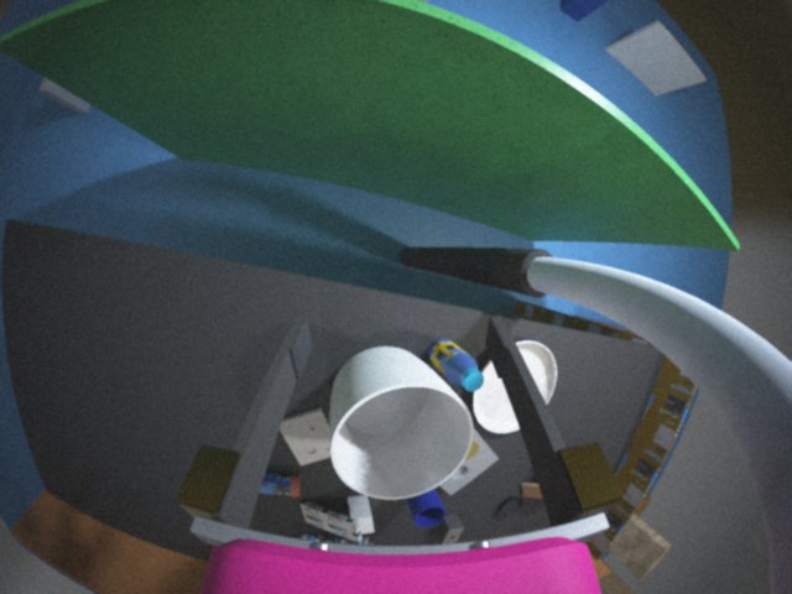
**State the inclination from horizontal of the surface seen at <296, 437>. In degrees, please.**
0 degrees.

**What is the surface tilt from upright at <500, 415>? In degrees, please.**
89 degrees.

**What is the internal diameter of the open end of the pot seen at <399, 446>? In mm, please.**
178 mm.

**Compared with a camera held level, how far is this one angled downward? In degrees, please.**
75 degrees.

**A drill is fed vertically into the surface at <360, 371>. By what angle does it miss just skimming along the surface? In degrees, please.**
2 degrees.

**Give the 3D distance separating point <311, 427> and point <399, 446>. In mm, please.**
154 mm.

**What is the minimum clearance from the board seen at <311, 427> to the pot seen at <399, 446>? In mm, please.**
20 mm.

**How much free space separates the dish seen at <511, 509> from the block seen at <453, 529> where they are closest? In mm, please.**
114 mm.

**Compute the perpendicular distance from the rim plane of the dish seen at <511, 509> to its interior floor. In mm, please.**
12 mm.

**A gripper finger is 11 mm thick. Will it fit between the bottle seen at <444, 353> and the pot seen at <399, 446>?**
No.

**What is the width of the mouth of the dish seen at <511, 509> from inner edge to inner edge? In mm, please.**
69 mm.

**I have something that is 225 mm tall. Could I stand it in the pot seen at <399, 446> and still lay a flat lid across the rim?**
No.

